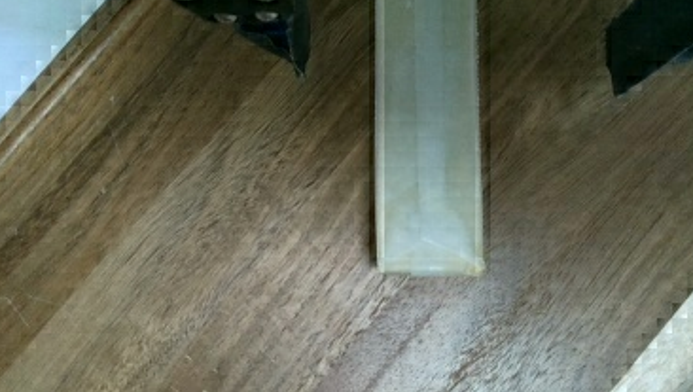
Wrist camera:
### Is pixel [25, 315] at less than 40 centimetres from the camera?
yes

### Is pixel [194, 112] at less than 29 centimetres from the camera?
yes

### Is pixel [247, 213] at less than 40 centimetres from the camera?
yes

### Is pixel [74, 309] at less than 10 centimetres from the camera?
no

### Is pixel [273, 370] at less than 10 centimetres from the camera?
no

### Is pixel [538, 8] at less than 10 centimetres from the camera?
no

